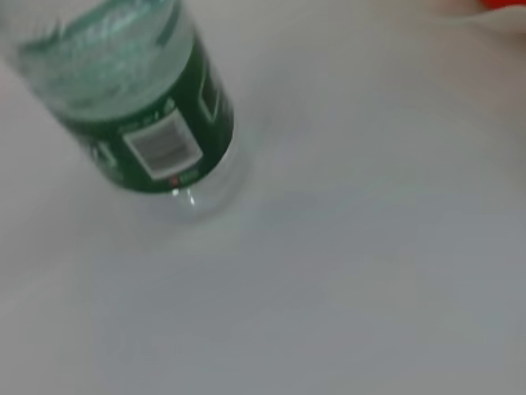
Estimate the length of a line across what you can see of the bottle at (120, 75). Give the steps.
Real size ≈ 5.5 cm
Endpoints: (63, 125), (189, 18)
Size in the image = sqrt((189 - 63)^2 + (125 - 18)^2) = 165 px
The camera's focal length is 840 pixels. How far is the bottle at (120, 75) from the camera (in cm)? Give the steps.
Depth = focal length * real size / size in the image = 840 * 5.5 / 165 = 28.0 cm
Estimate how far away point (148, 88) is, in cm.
27.1
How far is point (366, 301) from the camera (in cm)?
33.3
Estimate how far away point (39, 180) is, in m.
0.374
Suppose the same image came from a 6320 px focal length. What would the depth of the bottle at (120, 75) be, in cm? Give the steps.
Depth = focal length * real size / size in the image = 6320 * 5.5 / 165 = 210.7 cm
